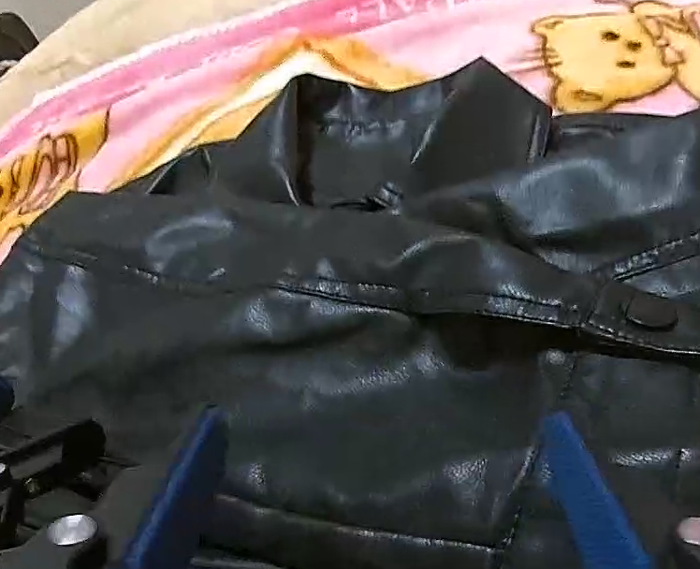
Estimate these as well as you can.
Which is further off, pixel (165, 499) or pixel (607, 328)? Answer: I'd go with pixel (607, 328).
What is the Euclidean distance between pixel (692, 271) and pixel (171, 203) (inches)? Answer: Looks like 10.2 inches.
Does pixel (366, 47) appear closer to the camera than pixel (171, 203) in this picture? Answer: No.
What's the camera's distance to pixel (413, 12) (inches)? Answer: Approximately 19.3 inches.
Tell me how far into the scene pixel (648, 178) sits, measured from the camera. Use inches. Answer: It's roughly 7.7 inches from the lens.
